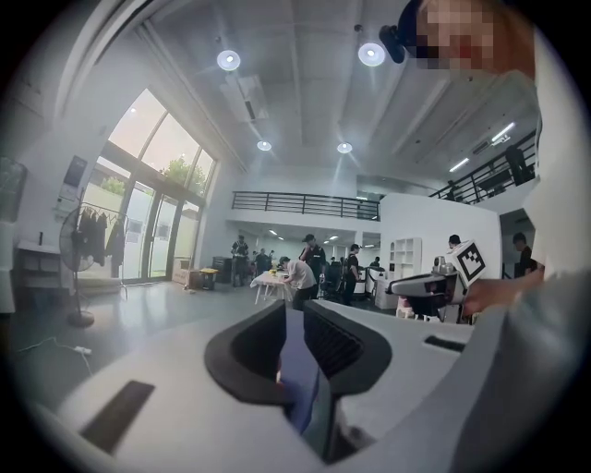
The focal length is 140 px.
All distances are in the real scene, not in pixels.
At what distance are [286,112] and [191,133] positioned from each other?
3.20m

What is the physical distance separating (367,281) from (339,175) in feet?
15.06

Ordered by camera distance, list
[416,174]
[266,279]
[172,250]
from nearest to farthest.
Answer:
1. [266,279]
2. [172,250]
3. [416,174]

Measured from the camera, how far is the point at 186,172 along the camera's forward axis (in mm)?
3418

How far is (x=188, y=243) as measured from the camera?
3895 millimetres

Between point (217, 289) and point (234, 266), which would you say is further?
point (234, 266)

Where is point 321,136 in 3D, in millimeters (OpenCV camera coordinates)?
(1024, -3751, 4718)

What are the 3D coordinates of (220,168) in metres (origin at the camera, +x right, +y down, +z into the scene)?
(-2.908, -2.477, 4.710)

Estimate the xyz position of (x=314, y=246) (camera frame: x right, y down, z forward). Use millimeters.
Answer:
(404, 292, 2921)

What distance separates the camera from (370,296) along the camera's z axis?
4.04m

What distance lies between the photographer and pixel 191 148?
11.036 feet

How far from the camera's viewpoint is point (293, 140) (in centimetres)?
501.2

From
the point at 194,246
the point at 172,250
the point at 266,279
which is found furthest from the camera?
the point at 194,246

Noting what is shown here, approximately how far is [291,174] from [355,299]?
18.530 feet

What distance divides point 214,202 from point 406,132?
25.681 ft

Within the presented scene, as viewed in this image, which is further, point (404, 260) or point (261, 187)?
point (261, 187)

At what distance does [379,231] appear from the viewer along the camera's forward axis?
17.250 feet

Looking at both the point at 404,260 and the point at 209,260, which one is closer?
the point at 404,260

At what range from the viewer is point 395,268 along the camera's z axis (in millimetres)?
3507

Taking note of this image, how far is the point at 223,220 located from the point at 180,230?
194.2 cm

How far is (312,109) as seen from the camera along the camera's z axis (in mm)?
3750

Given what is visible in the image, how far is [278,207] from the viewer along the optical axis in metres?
5.73

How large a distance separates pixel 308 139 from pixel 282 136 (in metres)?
1.06
